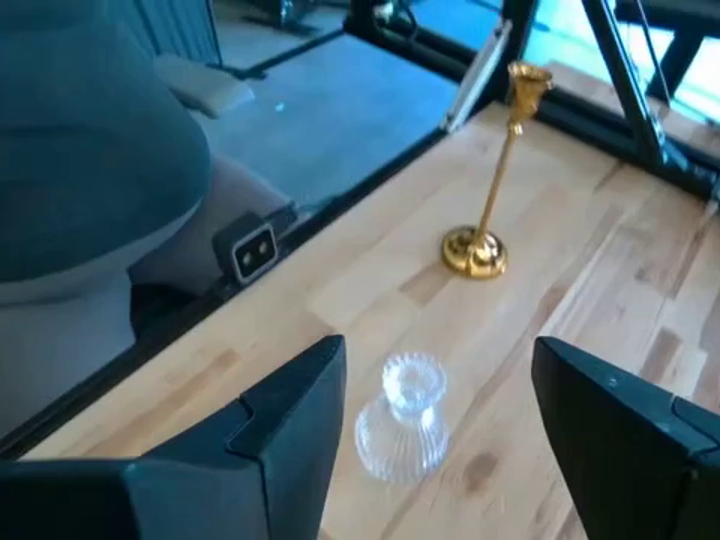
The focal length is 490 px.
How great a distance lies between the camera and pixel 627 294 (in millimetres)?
454

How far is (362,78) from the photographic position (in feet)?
7.567

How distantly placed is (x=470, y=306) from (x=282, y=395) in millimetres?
383

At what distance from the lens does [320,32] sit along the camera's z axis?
2.604 m

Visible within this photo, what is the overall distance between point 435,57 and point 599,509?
73.7 centimetres

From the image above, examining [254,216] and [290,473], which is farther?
[254,216]

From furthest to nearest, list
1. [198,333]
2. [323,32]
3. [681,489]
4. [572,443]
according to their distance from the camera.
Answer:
[323,32] → [198,333] → [572,443] → [681,489]

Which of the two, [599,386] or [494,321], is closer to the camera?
[599,386]

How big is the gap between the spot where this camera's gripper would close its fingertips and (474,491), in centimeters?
27.5

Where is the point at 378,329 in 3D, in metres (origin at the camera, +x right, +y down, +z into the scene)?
(0.017, 0.051, 0.424)

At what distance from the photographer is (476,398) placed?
1.261 feet

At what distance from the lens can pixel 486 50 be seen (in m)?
0.600

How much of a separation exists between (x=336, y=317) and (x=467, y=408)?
13.5 cm

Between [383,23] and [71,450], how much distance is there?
687 mm

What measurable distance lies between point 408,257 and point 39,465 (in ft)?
1.471

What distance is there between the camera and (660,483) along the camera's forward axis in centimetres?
6.1

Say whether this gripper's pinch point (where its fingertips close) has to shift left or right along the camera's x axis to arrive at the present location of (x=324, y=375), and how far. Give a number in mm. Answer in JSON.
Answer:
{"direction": "left", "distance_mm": 26}

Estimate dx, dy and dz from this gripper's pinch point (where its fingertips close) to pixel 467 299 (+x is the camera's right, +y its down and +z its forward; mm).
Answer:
(80, 9, 340)

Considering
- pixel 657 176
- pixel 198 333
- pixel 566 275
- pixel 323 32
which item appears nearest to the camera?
pixel 198 333

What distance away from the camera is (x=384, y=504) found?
0.333 m

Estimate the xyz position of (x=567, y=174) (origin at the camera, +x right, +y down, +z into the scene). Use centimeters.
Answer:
(25.2, -11.5, 56.9)

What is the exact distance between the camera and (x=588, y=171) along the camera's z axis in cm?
57.5

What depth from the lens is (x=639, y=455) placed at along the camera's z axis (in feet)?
0.214

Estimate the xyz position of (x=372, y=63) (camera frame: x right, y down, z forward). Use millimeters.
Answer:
(68, -1019, 2407)

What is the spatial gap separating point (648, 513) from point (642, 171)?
0.623 m

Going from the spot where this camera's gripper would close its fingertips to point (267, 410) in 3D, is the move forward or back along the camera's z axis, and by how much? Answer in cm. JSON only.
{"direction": "back", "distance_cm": 3.7}

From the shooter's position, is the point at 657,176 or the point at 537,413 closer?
the point at 537,413
